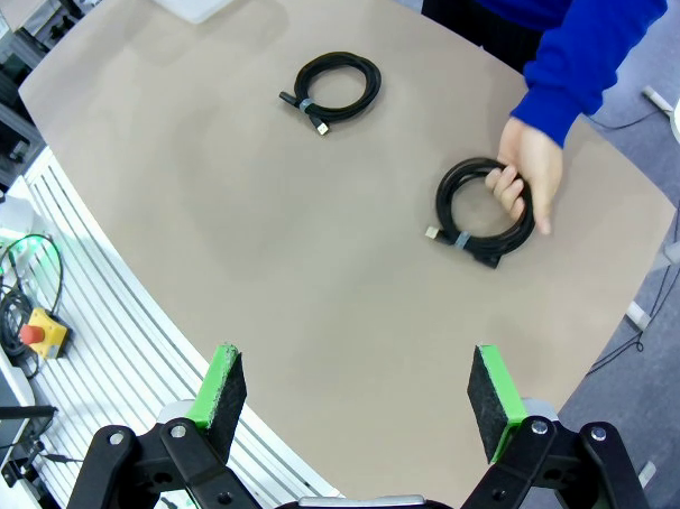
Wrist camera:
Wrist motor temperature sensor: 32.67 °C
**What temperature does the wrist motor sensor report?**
The wrist motor sensor reports 32.67 °C.

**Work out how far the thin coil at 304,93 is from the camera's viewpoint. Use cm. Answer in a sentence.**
The thin coil at 304,93 sits 55.6 cm from the camera.

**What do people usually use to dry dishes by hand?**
A dish towel

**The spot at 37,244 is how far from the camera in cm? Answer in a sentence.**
The image puts the spot at 37,244 at a depth of 74.9 cm.

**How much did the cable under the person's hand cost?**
Can't tell from the photo

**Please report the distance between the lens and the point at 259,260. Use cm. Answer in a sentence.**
The point at 259,260 is at a depth of 51.4 cm.

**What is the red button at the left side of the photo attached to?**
The red button is on top of a yellow box.

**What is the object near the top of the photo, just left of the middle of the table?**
A coiled black cable

